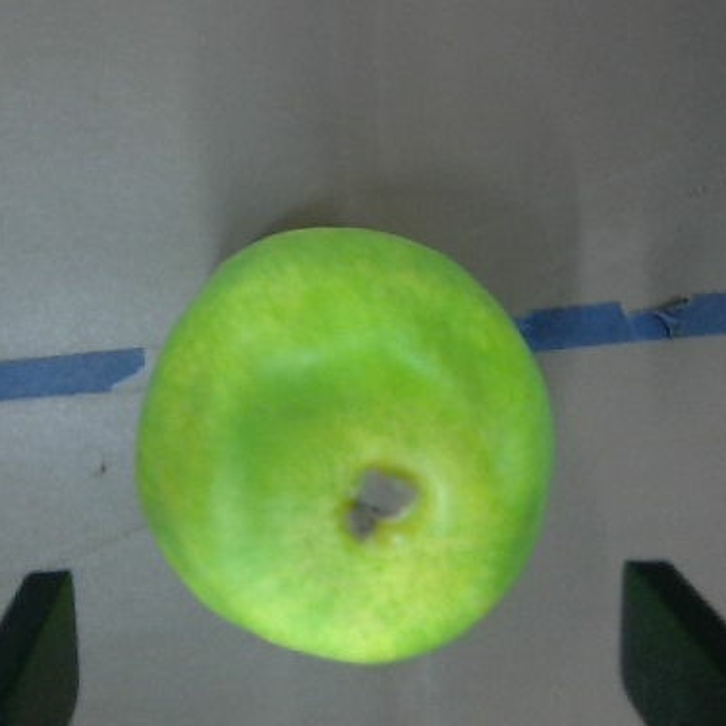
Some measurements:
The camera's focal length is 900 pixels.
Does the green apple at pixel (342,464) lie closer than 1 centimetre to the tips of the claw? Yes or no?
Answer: no
